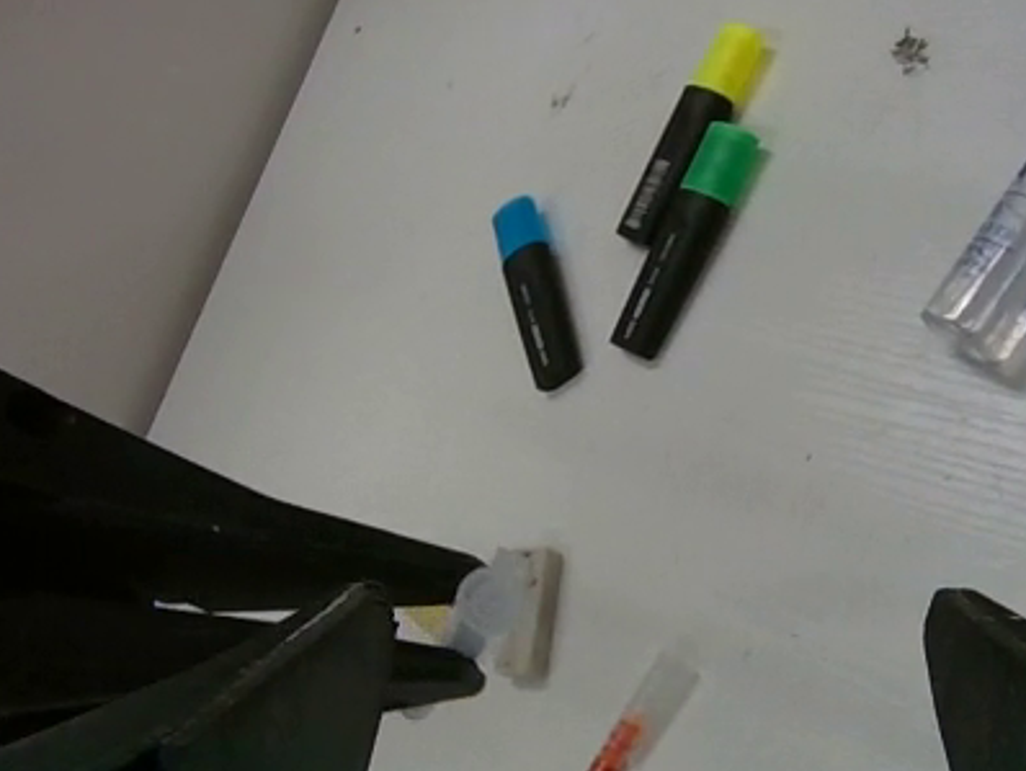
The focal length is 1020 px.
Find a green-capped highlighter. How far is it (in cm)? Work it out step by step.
Position in the image: (728, 156)
Opposite edges: (630, 352), (741, 130)
Apparent span = sqrt((741 - 630)^2 + (352 - 130)^2) = 248 px
Real span ≈ 10.3 cm
Distance = focal length * real span / apparent span = 1020 * 10.3 / 248 = 42.4 cm
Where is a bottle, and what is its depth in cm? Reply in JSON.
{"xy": [1019, 277], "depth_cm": 32.0}
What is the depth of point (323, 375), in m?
0.587
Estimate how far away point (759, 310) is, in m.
0.409
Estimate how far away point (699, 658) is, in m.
0.377
